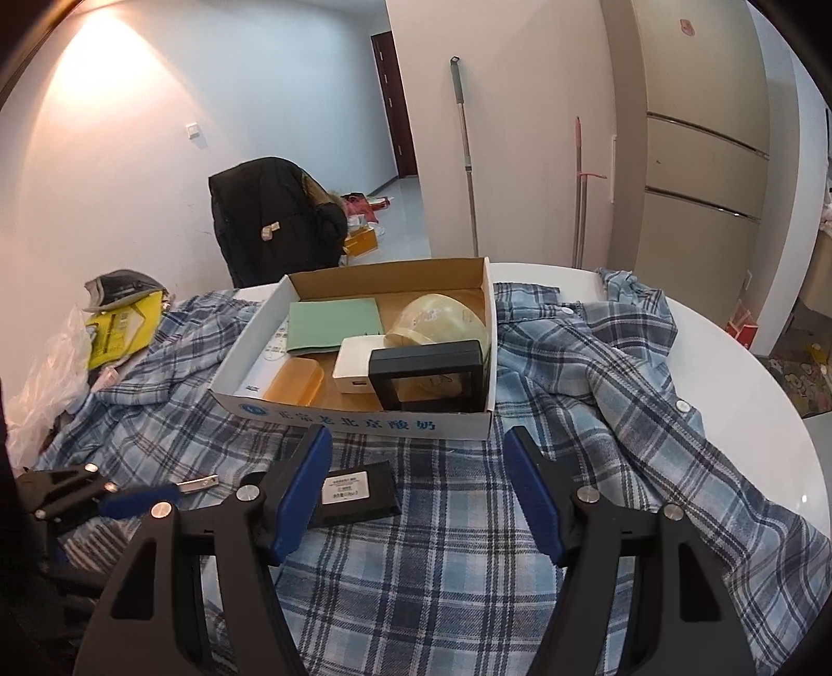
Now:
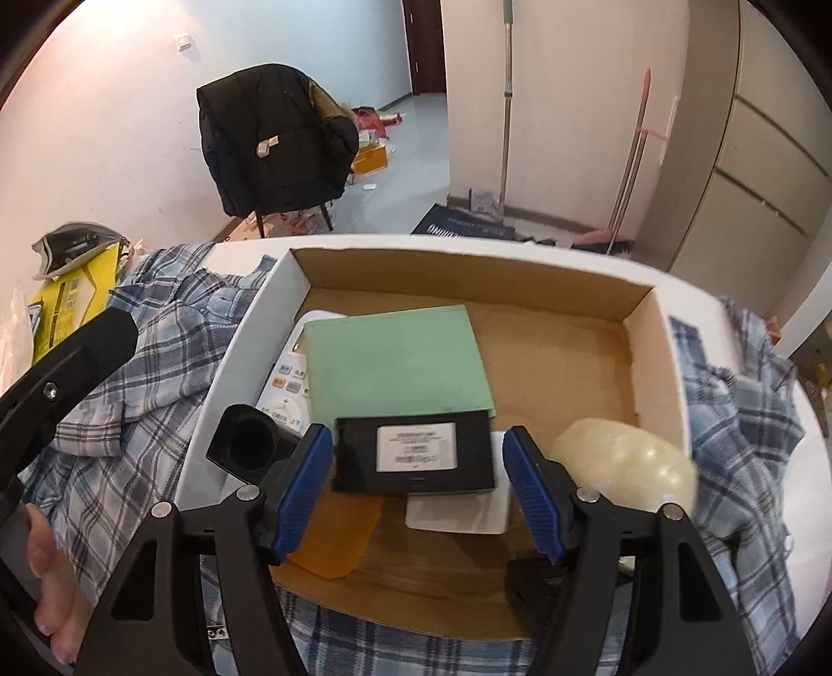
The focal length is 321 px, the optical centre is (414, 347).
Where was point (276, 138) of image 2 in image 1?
[277, 224]
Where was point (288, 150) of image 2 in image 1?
[286, 235]
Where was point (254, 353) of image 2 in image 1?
[266, 323]
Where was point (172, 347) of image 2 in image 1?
[212, 337]
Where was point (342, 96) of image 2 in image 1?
[332, 185]
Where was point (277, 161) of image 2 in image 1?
[277, 245]
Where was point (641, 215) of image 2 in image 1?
[603, 254]
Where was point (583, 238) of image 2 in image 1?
hidden
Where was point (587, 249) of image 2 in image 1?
hidden
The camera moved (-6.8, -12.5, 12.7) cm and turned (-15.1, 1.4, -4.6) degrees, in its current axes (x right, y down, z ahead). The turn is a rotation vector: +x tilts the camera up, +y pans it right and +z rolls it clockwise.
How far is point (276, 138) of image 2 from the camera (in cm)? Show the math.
Same point in image 1: (277, 224)
Lens distortion: too large to triangulate
Depth by eye ~ 91.0 cm
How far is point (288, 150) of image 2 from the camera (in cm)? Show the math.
Same point in image 1: (286, 235)
Lens distortion: too large to triangulate
Depth by eye ~ 95.1 cm
